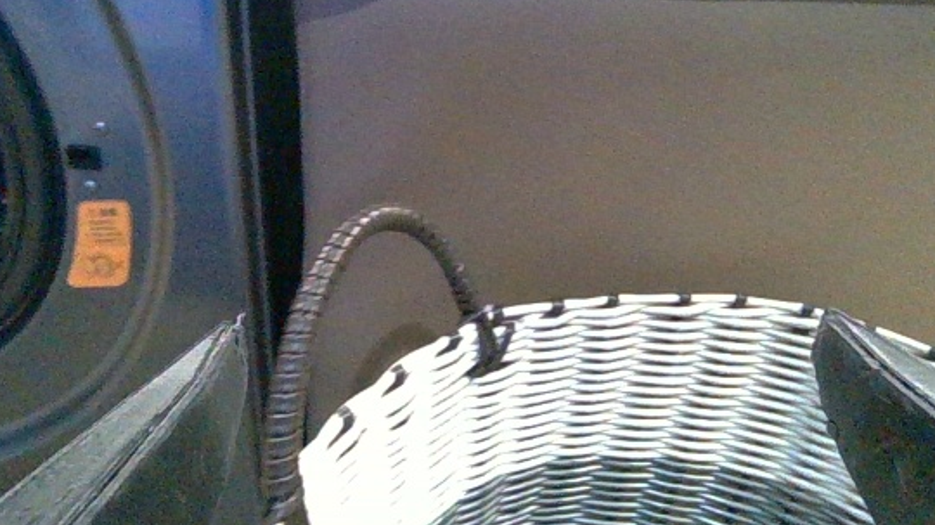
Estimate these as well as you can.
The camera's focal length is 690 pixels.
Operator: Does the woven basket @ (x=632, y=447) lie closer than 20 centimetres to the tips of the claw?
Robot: no
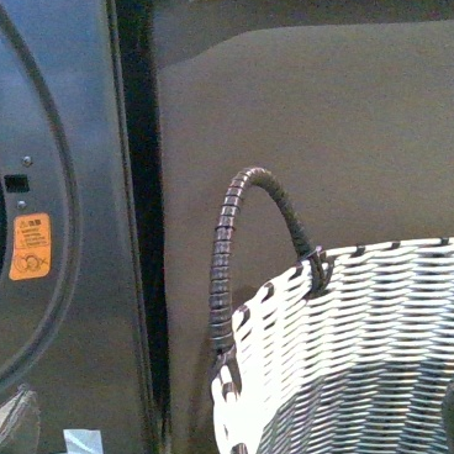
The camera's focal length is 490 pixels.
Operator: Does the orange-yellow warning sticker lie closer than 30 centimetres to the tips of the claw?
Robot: no
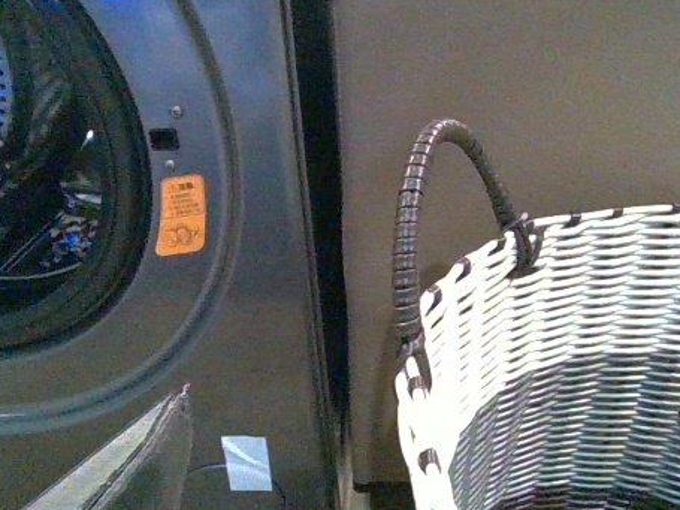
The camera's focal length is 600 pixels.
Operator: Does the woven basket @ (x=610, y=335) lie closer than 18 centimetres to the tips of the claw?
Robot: no
